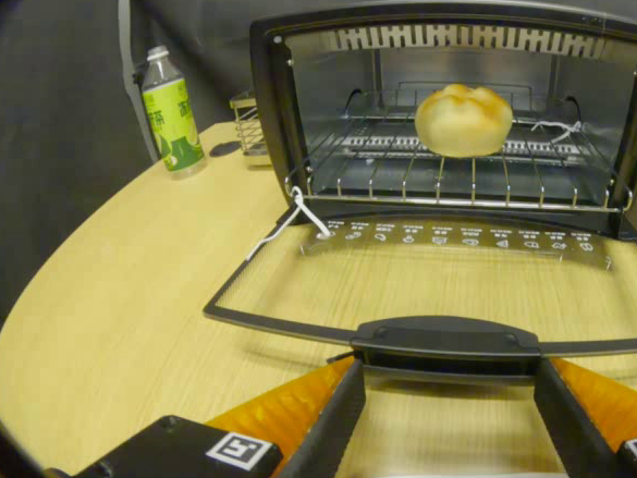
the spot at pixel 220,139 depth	60 cm
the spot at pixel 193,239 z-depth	35 cm
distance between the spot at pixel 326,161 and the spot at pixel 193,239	16 cm
